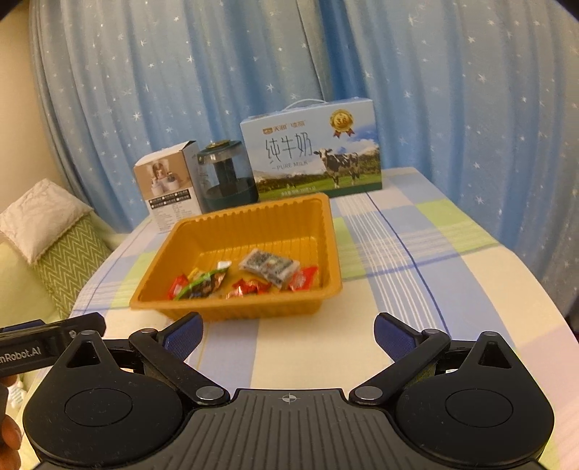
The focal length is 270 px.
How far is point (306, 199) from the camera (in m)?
0.428
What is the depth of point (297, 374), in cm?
26.4
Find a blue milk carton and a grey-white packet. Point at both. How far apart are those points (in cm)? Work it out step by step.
Blue milk carton: pixel (311, 152), depth ~ 53.5 cm
Grey-white packet: pixel (269, 265), depth ~ 38.4 cm
Offset in the image plane ~ 23.6 cm
Depth offset = 53.5 - 38.4 = 15.1 cm
Distance = sqrt(offset in the image plane**2 + depth offset**2) = sqrt(23.6**2 + 15.1**2) = 28.0 cm
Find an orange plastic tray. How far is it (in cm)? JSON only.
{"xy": [325, 231], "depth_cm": 35.1}
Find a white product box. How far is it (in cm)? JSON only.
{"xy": [169, 188], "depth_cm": 57.2}
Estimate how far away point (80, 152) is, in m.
1.051
